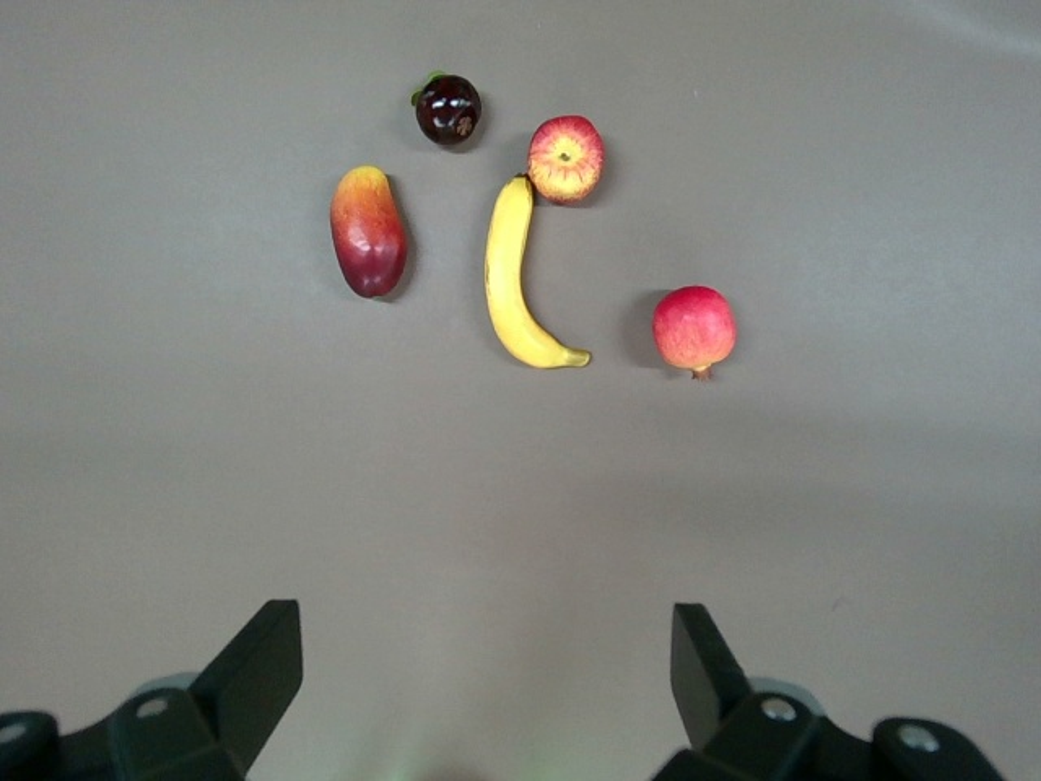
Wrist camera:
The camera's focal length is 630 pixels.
### Would a finger opening of 10cm be wide enough for the apple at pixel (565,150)? Write 1 for yes and 0 for no.
1

### To get the apple to the banana, which way does it have to go in the frame: down or up?
Down.

